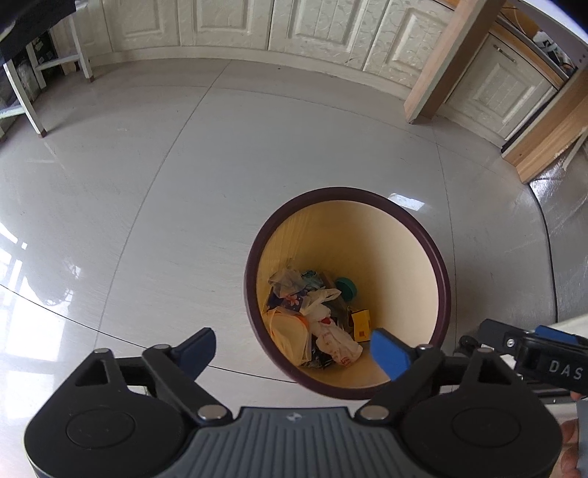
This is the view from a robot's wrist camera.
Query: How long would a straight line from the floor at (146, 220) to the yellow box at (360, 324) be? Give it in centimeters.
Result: Approx. 50.4 cm.
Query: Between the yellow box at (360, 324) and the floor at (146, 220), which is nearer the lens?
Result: The yellow box.
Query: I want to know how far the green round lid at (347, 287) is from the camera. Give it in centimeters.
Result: Approx. 52.0 cm.
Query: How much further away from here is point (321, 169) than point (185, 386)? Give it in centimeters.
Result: Approx. 59.5 cm.
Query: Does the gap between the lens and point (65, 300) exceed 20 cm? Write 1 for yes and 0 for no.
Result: 1
